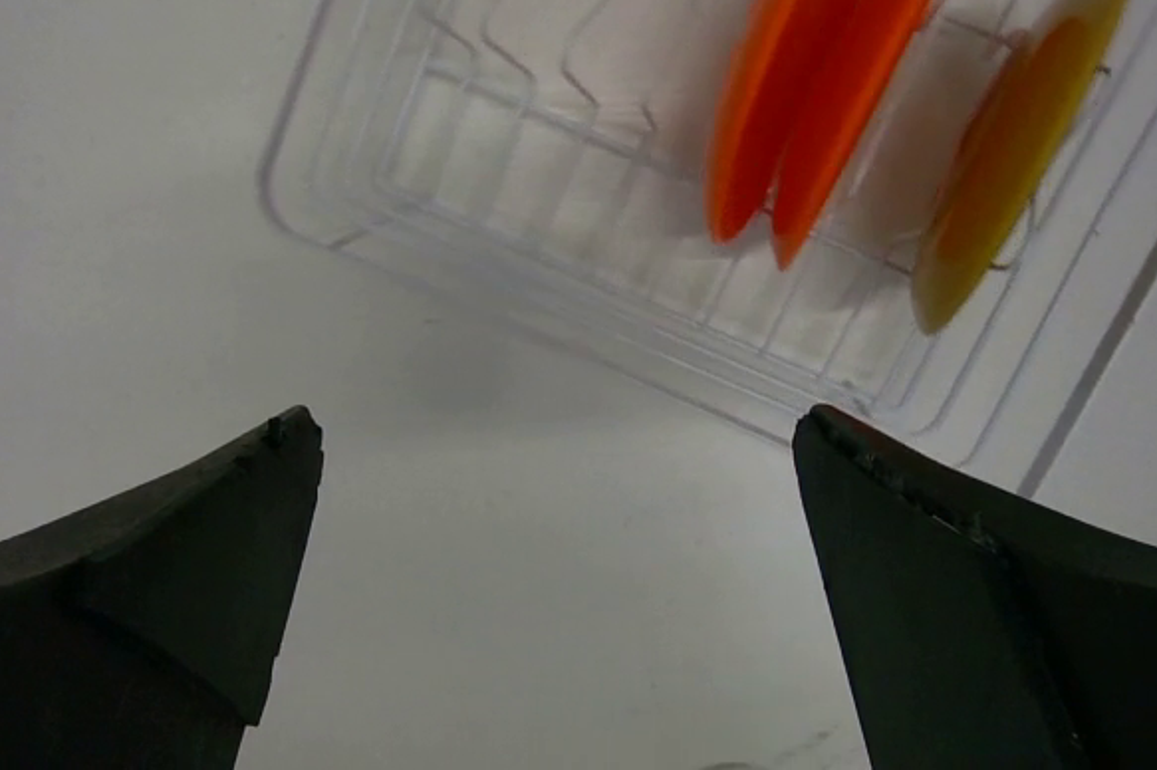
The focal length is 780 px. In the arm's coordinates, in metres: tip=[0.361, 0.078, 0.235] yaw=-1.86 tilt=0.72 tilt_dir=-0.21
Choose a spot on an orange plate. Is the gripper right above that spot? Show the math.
Orange plate: pixel (844, 94)
Going straight down, the gripper lands at: (592, 287)
Error right in the picture ≈ 0.081 m
Error up in the picture ≈ 0.073 m
Picture right, in the arm's axes = (cos(yaw), sin(yaw)) = (cos(-1.86), sin(-1.86)) = (-0.285, -0.958)
Picture up, in the arm's axes = (-sin(yaw), cos(yaw)) = (0.958, -0.285)
Move = error right × picture right + error up × picture up = 0.081 × (-0.285, -0.958) + 0.073 × (0.958, -0.285) = (0.047, -0.098) m
Goal = tip + move = (0.361, 0.078) + (0.047, -0.098) = (0.408, -0.020) m
Length of the move = √(0.047² + (-0.098)²) = 0.109 m
Lined up (within 0.02 m)? 0.109 ≥ 0.02, so no
